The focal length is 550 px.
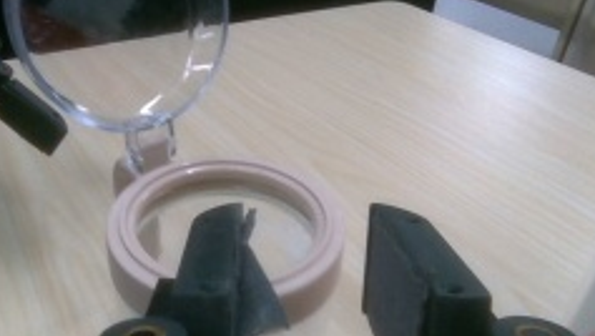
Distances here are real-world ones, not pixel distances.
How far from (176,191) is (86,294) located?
106 mm

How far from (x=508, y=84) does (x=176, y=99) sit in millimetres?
419

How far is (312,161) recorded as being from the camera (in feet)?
1.290

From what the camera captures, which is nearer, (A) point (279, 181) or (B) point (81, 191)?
(A) point (279, 181)

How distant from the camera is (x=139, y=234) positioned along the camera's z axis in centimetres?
17.8

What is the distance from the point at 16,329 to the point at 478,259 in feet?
0.819

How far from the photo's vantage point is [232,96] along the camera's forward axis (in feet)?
1.542

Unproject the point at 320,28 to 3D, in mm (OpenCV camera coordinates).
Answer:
(24, -156, 635)

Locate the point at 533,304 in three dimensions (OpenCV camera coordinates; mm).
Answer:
(124, 73, 292)

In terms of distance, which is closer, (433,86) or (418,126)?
(418,126)

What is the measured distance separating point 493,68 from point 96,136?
1.292ft

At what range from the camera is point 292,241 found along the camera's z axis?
0.621 feet

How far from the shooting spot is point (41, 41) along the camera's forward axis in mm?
187

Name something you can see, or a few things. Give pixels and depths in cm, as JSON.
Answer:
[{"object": "jar", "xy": [307, 236], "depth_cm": 18.9}]

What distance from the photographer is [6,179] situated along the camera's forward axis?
1.118 ft

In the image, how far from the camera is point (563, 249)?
0.335 metres

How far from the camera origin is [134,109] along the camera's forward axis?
0.665 feet

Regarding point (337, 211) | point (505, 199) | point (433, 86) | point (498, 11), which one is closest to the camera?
point (337, 211)
